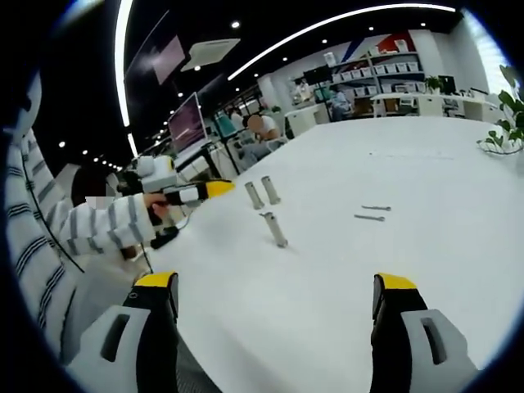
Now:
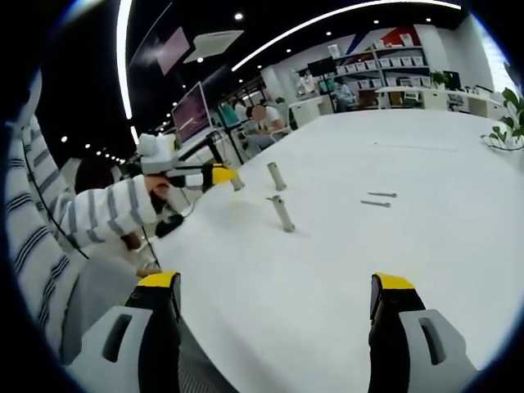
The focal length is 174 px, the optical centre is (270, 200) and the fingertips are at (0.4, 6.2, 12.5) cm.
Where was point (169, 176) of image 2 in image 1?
[165, 192]
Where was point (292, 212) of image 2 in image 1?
[285, 227]
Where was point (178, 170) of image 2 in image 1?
[174, 188]
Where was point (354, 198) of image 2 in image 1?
[348, 212]
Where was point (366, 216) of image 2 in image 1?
[360, 231]
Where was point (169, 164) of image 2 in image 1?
[166, 182]
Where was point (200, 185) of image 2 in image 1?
[195, 200]
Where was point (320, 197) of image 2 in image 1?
[313, 212]
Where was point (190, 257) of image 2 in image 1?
[185, 268]
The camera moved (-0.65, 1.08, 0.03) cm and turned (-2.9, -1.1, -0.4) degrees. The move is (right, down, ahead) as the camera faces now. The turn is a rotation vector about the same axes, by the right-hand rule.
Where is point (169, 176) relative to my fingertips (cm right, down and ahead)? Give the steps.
Match in image 1: (165, 192)
Lens distortion: too large to triangulate
Depth by eye ≈ 26.3 cm
Right of the camera ≈ -17.5 cm
Down from the camera ≈ -4.1 cm
From the fingertips = (right, down, depth) − fingertips = (-17.5, -4.1, 26.3) − (0.4, 6.2, 12.5) = (-17.9, -10.3, 13.8) cm
Between the fingers? no
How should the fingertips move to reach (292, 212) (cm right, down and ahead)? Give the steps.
Match in image 1: (285, 227)
Lens distortion: small
Without the rotation = (285, 227) rotated by (2.9, 1.1, 0.4) degrees = (288, 218)
Disparity in y = 218 − 212 = 6 px, too small to triangulate
Depth by eye ≈ 31.2 cm
Right of the camera ≈ 4.1 cm
Down from the camera ≈ 2.2 cm
From the fingertips = (right, down, depth) − fingertips = (4.1, 2.2, 31.2) − (0.4, 6.2, 12.5) = (3.7, -4.0, 18.7) cm
Between the fingers? no
